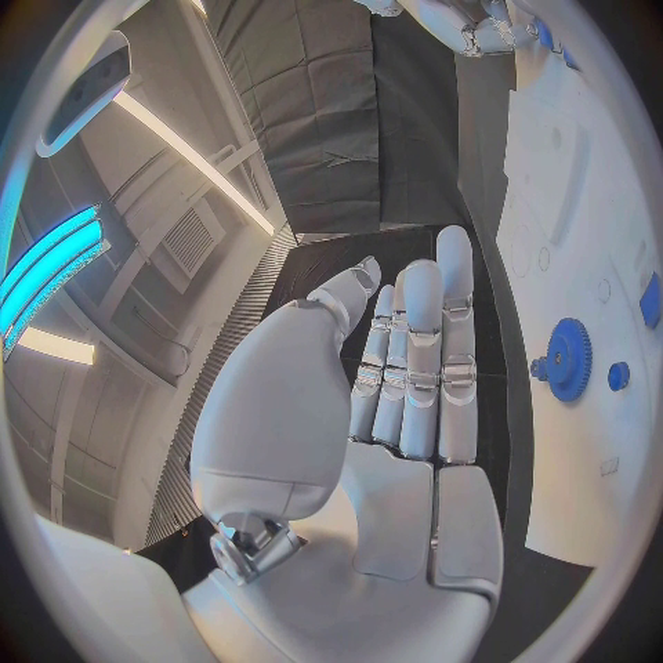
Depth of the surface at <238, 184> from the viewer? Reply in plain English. From where the picture was taken, the surface at <238, 184> is about 1.752 m away.
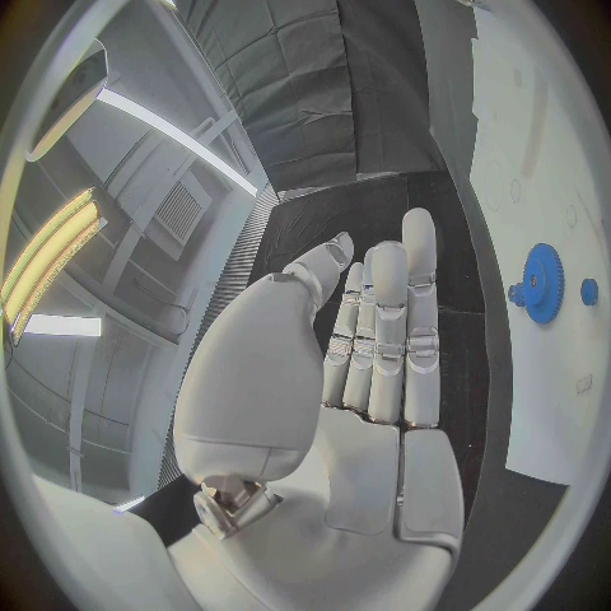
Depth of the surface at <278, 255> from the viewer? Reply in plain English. From where the picture was taken, the surface at <278, 255> is about 1.044 m away.
